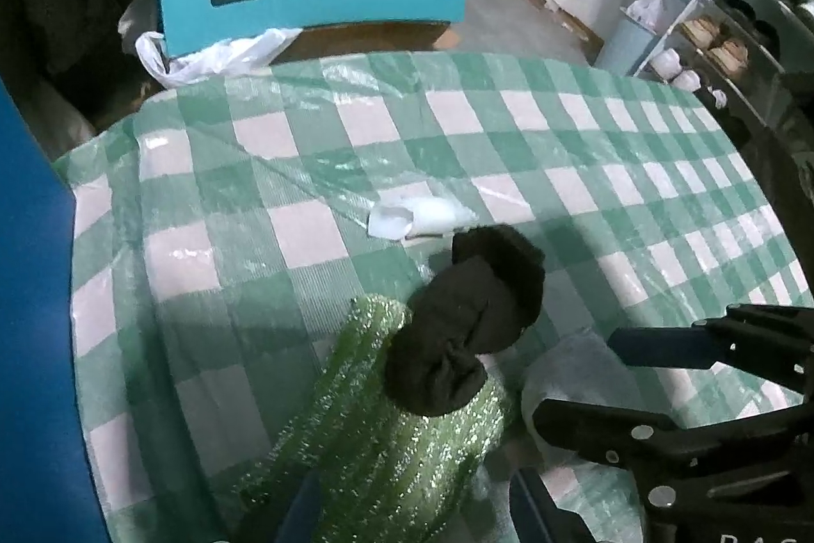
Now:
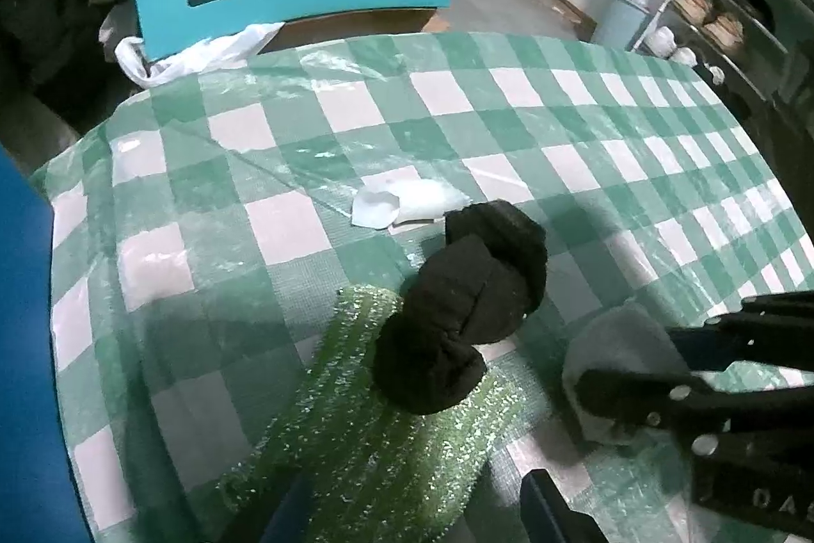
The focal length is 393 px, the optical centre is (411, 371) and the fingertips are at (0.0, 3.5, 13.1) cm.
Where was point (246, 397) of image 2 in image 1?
[265, 391]
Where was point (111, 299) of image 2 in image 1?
[136, 291]
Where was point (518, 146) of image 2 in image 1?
[523, 168]
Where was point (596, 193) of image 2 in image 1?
[593, 215]
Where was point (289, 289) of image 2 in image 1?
[308, 293]
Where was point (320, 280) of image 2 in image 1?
[336, 286]
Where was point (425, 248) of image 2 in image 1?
[434, 262]
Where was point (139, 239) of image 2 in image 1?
[166, 234]
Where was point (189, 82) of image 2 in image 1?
[214, 85]
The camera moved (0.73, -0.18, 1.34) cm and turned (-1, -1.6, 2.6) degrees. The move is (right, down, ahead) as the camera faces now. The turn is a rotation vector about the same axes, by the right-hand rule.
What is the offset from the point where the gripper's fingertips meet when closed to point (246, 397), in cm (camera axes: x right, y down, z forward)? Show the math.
In image 1: (265, 391)
Lens distortion: too large to triangulate
Estimated depth: about 12.6 cm
Right of the camera: about -5.7 cm
Down from the camera: about 0.9 cm
From the fingertips = (right, down, depth) - fingertips = (-5.7, 0.9, 12.6) - (0.0, 3.5, 13.1) = (-5.7, -2.6, -0.5) cm
Between the fingers? no
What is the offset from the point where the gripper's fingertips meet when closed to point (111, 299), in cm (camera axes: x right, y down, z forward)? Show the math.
In image 1: (136, 291)
Lens distortion: too large to triangulate
Estimated depth: about 12.0 cm
Right of the camera: about -11.9 cm
Down from the camera: about -2.8 cm
From the fingertips = (right, down, depth) - fingertips = (-11.9, -2.8, 12.0) - (0.0, 3.5, 13.1) = (-11.9, -6.3, -1.1) cm
Between the fingers? no
